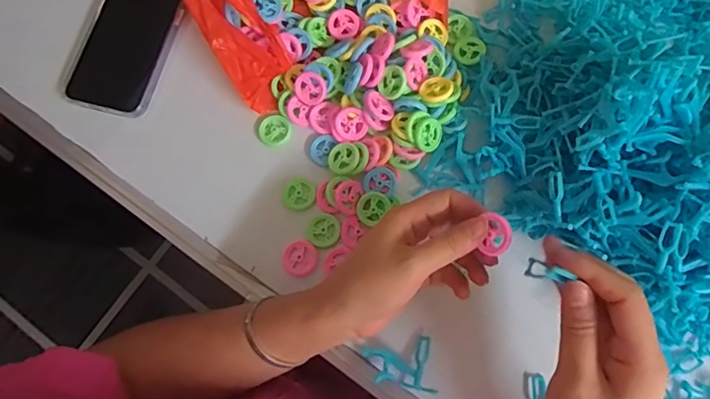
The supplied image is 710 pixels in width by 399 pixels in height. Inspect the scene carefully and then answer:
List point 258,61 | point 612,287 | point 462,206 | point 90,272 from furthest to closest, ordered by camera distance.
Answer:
point 90,272, point 258,61, point 462,206, point 612,287

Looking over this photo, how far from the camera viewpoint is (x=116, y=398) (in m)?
0.392

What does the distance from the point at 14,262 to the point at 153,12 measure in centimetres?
85.0

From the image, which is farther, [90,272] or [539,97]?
[90,272]

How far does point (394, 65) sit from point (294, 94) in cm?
9.6

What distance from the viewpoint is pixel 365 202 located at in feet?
1.396

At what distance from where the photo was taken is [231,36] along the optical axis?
1.428ft

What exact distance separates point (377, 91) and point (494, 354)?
0.794 ft

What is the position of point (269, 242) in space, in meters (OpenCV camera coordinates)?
(-0.073, 0.037, 0.440)

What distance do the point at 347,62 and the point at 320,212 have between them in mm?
139

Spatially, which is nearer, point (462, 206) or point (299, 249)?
point (462, 206)

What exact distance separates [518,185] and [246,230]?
0.785 ft

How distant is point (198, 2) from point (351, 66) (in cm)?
14.3

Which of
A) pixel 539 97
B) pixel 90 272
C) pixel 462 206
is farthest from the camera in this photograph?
pixel 90 272

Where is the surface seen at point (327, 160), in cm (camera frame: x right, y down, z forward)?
(-2.3, -3.6, 44.1)

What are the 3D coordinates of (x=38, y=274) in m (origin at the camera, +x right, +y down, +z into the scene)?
(-0.647, 0.150, 1.088)

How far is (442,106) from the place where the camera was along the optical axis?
1.380ft

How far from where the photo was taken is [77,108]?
1.589 ft

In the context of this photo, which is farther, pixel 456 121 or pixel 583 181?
pixel 456 121

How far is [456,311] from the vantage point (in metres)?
0.410

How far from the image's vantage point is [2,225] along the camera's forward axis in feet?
3.592

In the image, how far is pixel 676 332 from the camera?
333mm

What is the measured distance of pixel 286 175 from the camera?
0.444m
